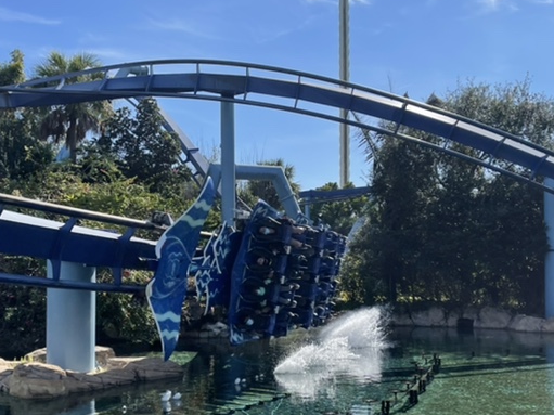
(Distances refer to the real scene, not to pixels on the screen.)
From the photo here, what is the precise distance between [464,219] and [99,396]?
19.0 metres

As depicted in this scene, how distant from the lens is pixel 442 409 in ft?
39.6

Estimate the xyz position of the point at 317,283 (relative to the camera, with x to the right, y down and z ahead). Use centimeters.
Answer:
(86, 162, 1579)

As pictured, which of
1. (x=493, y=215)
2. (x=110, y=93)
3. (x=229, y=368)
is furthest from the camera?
(x=493, y=215)

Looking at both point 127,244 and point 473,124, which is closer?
point 127,244

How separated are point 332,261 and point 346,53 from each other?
67.3 meters

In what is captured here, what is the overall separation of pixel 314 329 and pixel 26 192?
1071 cm

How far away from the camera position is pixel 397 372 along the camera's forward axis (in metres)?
16.3

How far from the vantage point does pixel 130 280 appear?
20.7m

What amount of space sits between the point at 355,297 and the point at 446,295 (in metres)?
3.88

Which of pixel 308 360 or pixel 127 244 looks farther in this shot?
pixel 308 360

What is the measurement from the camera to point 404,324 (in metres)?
29.5

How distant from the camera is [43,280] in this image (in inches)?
479

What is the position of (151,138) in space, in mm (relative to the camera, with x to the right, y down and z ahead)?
(-5641, -3093, 33582)

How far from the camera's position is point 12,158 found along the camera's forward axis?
27820 mm

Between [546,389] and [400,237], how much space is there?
15916 mm

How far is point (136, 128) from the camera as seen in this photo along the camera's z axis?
33642mm

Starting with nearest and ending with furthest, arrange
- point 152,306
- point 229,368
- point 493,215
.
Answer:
point 152,306
point 229,368
point 493,215

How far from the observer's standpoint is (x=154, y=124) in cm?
3365

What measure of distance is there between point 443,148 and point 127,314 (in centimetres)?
1114

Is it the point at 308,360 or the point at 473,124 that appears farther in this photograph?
the point at 473,124

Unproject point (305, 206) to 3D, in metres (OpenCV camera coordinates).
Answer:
(1.40, -0.04, 37.01)

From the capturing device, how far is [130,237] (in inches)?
539
